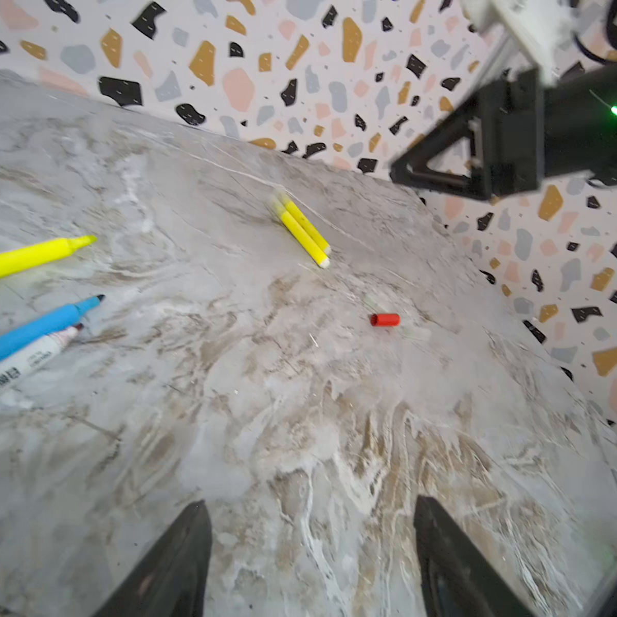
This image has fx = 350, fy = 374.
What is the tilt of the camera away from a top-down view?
51 degrees
